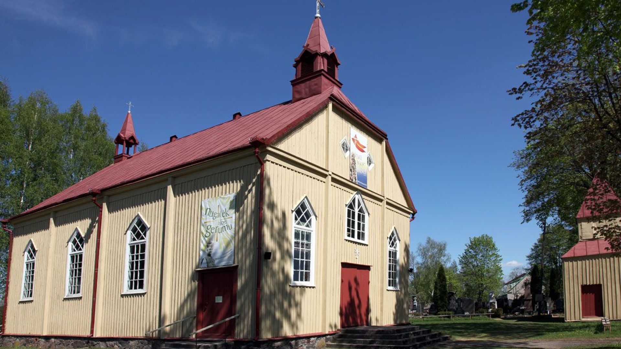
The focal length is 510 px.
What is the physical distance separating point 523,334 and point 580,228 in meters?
11.2

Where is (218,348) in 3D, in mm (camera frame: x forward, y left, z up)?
(12922, 2344, -4421)

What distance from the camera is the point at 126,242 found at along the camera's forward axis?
57.4 feet

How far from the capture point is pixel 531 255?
76875 millimetres

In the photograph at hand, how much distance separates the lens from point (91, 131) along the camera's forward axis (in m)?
37.6

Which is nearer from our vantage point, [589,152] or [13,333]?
[589,152]

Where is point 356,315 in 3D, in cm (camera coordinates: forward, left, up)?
(1661, -150, -462)

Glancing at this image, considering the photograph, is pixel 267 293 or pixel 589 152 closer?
pixel 267 293

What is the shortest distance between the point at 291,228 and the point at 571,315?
18.3 m

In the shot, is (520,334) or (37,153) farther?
(37,153)

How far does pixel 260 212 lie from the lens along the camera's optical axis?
13.1 m

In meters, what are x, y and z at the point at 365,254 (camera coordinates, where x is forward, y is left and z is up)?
(17.56, -1.90, -2.75)

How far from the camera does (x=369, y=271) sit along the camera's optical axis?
58.0 feet

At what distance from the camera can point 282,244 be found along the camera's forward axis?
45.1ft

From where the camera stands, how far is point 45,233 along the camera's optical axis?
71.8 feet

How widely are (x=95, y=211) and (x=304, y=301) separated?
9721 mm

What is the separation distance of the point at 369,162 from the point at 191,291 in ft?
25.7

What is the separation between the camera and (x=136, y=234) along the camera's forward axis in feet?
57.0

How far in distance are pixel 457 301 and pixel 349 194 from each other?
26484 millimetres

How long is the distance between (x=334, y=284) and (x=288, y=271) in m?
2.26

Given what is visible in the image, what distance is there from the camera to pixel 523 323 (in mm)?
26016

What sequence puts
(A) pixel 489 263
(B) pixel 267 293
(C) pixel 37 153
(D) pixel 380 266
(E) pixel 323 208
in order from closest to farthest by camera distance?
(B) pixel 267 293 → (E) pixel 323 208 → (D) pixel 380 266 → (C) pixel 37 153 → (A) pixel 489 263

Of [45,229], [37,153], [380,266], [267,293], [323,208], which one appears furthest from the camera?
[37,153]
